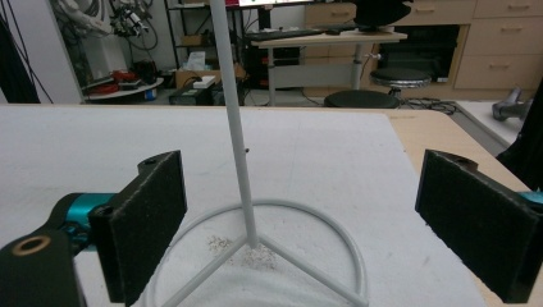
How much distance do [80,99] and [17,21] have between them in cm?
60.5

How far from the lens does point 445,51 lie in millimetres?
2388

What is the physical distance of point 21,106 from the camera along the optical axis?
0.544m

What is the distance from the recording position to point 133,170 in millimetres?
303

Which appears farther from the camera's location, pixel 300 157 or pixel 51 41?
pixel 51 41

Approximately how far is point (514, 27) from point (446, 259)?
2869 mm

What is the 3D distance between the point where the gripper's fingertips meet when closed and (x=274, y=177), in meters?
0.169

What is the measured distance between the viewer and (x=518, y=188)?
0.918 ft

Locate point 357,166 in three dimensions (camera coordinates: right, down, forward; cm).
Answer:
(9.0, 1.5, 29.0)

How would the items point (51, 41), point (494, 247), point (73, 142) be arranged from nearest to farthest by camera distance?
point (494, 247) → point (73, 142) → point (51, 41)

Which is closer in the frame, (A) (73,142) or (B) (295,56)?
(A) (73,142)

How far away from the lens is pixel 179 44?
3119 mm

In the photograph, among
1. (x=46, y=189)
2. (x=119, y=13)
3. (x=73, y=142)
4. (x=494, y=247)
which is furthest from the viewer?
(x=119, y=13)

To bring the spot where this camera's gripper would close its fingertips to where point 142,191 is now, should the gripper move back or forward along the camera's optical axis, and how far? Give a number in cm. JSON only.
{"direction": "back", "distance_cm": 4.1}

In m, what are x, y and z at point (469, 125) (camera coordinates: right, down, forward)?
(1.405, -0.192, 1.960)

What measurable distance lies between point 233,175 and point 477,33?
2.772 m

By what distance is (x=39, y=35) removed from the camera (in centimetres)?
189.9

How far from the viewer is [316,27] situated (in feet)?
5.803

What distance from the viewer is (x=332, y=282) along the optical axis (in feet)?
0.525

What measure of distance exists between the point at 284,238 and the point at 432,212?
0.127m

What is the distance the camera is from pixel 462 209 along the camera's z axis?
80 mm

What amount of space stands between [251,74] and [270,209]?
9.099 feet

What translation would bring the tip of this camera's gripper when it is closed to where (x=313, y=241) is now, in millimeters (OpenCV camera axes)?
(22, 58, 90)

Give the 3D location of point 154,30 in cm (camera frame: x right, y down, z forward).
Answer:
(-128.9, -135.7, 305.1)

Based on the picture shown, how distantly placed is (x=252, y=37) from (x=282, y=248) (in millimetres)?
1428

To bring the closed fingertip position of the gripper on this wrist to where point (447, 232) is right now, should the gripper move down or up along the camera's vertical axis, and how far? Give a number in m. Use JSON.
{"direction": "down", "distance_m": 0.018}

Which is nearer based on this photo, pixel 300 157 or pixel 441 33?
pixel 300 157
